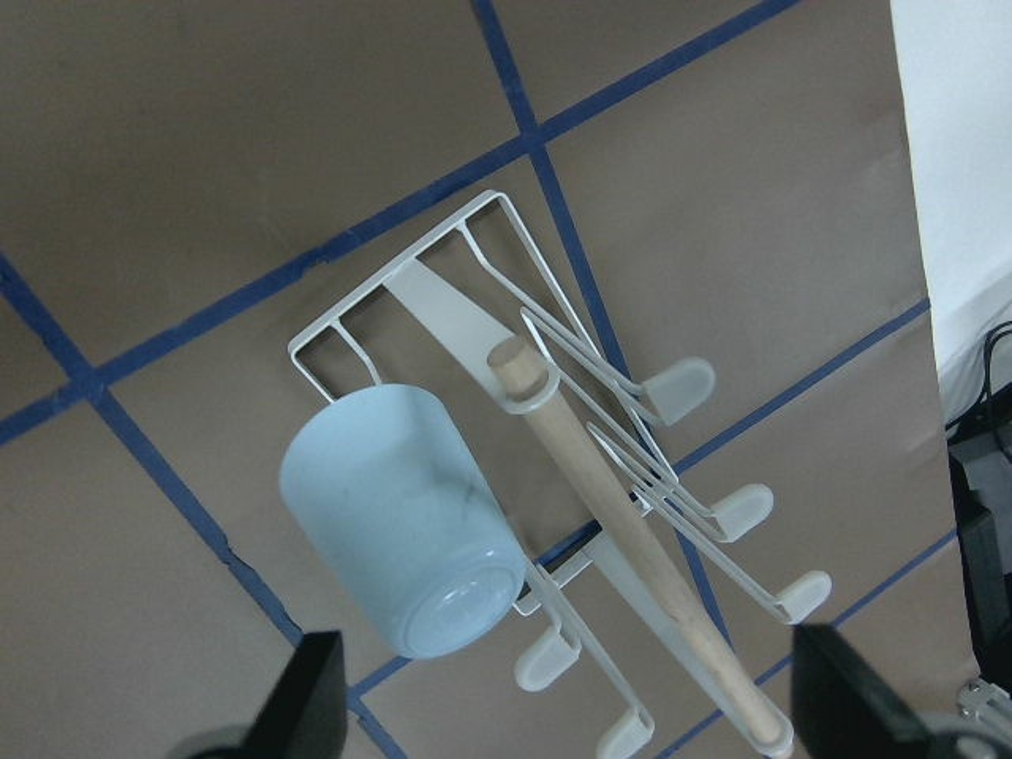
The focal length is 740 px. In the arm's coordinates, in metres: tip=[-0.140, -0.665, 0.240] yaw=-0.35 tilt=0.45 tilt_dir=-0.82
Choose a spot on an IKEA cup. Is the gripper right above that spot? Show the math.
IKEA cup: pixel (385, 489)
Spot straight below the gripper: (441, 488)
Error right in the image ≈ -0.018 m
Error up in the image ≈ 0.002 m
Image right, in the arm's axes = (cos(yaw), sin(yaw)) = (cos(-0.35), sin(-0.35)) = (0.939, -0.343)
Image up, in the arm's axes = (-sin(yaw), cos(yaw)) = (0.343, 0.939)
Move = error right · image right + error up · image up = -0.018 · (0.939, -0.343) + 0.002 · (0.343, 0.939) = (-0.016, 0.008) m
New position = tip + move = (-0.140, -0.665) + (-0.016, 0.008) = (-0.156, -0.657) m
Distance to move = √((-0.016)² + 0.008²) = 0.018 m
Lined up (within 0.02 m)? 0.018 < 0.02, so yes
